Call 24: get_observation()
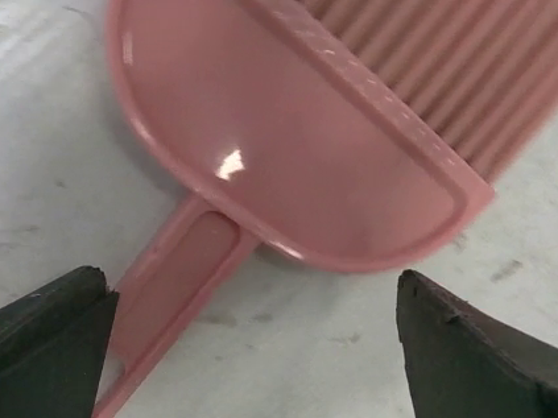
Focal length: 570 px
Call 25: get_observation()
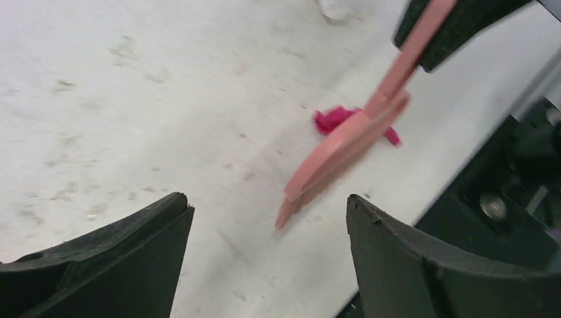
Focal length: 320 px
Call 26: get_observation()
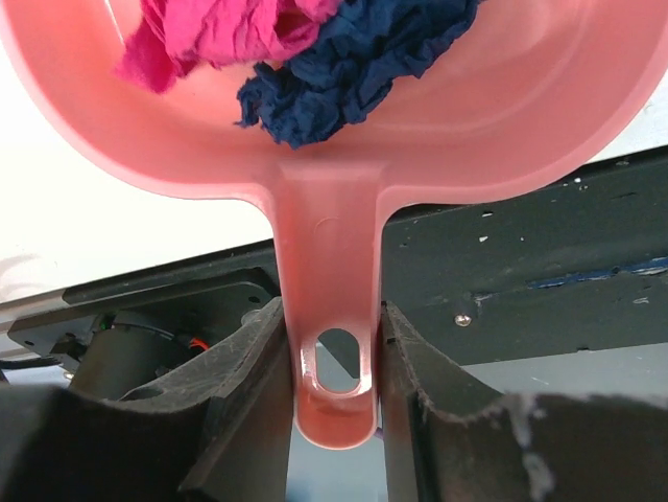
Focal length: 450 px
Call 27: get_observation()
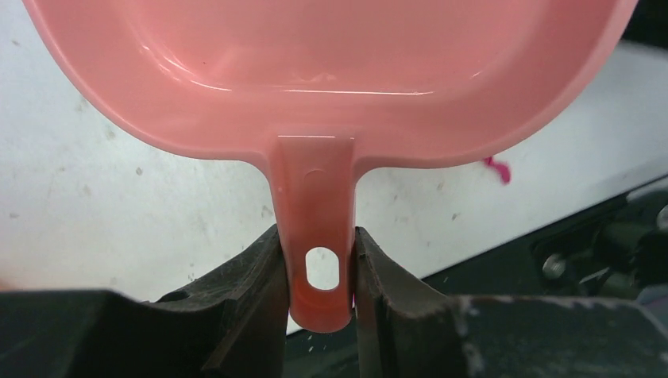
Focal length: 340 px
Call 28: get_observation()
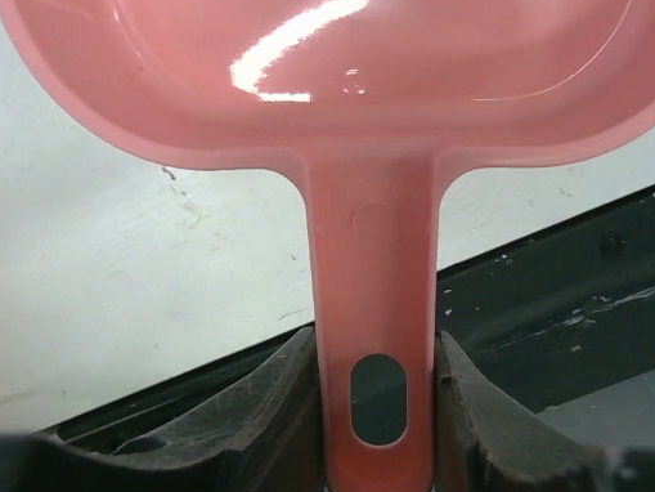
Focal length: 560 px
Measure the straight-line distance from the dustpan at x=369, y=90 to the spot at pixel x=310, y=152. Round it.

3 centimeters.

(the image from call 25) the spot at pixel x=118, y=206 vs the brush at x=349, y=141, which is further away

The spot at pixel x=118, y=206.

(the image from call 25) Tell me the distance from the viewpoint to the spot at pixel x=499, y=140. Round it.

39 centimeters.

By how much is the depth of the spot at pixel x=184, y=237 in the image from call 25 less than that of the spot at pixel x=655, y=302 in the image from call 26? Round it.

7 centimeters.

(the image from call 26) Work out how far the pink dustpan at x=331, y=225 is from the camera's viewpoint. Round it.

11 centimeters.

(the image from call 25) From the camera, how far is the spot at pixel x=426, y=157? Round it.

37 centimeters.

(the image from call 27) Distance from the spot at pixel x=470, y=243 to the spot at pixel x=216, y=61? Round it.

39 centimeters.

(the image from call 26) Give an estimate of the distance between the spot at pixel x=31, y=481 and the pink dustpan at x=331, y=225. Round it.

9 centimeters.

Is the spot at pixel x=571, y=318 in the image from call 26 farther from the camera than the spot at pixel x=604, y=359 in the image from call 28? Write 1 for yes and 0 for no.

0

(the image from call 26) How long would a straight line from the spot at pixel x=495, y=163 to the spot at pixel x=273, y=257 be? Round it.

14 centimeters.

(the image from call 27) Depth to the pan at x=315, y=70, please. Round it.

10 centimeters.

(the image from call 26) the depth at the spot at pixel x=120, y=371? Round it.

24 centimeters.

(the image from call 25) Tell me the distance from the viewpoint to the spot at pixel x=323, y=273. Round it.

31 centimeters.

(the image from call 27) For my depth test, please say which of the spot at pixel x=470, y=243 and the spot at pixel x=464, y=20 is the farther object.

The spot at pixel x=470, y=243.

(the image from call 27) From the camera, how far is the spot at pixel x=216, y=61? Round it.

10 centimeters.

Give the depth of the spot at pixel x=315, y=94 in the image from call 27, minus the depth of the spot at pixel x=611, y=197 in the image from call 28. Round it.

-18 centimeters.

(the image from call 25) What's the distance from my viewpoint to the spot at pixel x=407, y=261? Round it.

8 centimeters.

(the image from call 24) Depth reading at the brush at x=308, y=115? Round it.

16 centimeters.

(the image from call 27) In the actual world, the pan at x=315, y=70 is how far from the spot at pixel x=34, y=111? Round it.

40 centimeters.

